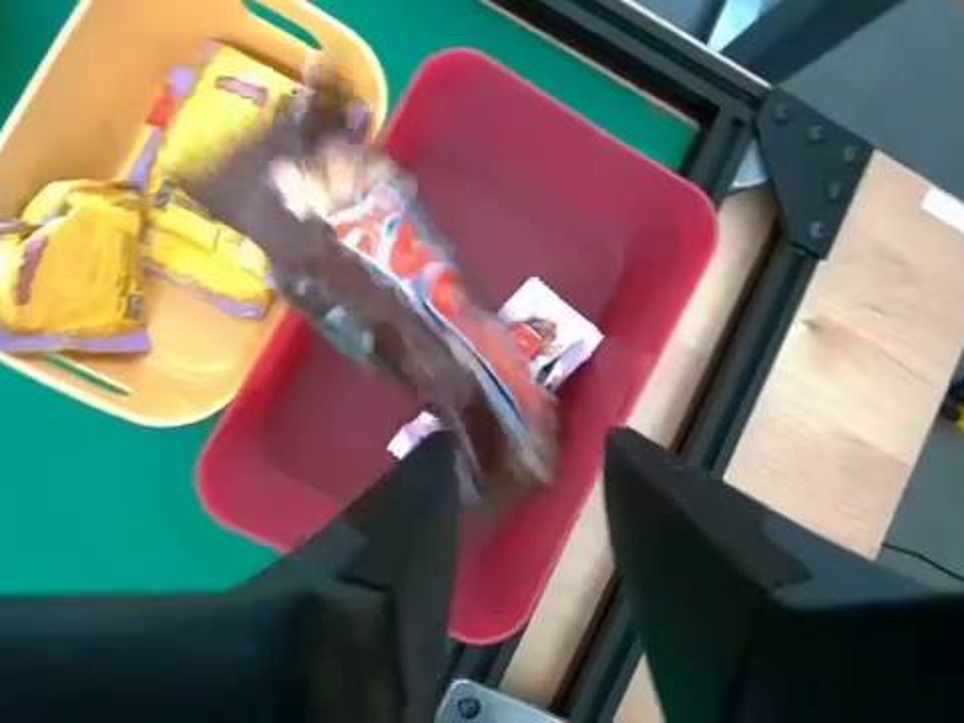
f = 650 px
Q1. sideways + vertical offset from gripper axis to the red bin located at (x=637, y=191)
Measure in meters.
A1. right by 0.06; up by 0.03

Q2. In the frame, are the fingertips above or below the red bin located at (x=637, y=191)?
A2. below

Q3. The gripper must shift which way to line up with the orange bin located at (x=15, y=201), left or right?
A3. left

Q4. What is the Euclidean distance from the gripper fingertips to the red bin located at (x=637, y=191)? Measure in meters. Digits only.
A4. 0.18

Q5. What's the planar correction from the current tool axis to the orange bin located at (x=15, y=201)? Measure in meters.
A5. left by 0.17; up by 0.03

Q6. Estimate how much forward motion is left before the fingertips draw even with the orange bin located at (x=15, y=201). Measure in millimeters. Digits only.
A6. 132

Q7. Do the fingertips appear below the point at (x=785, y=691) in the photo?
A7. no

